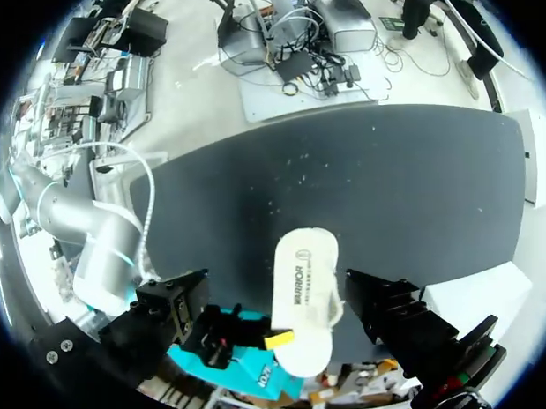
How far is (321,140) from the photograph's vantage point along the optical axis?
0.29m

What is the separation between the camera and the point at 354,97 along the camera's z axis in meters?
0.77

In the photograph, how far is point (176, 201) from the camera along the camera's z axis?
1.357 feet

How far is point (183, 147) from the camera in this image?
1.26 m

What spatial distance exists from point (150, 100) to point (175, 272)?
5.413 ft

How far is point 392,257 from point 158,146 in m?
1.72

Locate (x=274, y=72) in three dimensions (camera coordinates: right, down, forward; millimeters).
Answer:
(6, -734, 850)

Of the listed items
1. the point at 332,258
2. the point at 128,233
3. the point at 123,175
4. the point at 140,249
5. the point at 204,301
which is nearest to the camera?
the point at 204,301

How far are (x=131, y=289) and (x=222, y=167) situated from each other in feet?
0.94

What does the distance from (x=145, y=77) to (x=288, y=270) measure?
200.0 cm

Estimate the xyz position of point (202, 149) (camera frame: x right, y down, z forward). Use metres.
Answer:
(-0.147, -0.115, 0.359)

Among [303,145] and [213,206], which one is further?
[213,206]

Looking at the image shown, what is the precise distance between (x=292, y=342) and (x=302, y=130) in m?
0.32

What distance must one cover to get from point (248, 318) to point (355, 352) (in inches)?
13.21

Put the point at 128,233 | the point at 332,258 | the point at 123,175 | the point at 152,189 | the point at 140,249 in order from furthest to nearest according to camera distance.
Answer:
the point at 123,175 > the point at 152,189 > the point at 140,249 > the point at 128,233 > the point at 332,258

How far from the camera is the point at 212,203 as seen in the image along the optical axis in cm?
38.0

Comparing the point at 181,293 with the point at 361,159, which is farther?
the point at 361,159

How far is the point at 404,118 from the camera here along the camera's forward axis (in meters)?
0.23

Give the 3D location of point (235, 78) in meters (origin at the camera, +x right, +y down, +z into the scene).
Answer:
(-0.254, -0.839, 1.011)

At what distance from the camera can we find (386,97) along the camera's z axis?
70.6 centimetres

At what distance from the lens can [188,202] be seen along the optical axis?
402 mm

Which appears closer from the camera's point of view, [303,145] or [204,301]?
[204,301]

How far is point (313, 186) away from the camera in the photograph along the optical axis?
309 mm
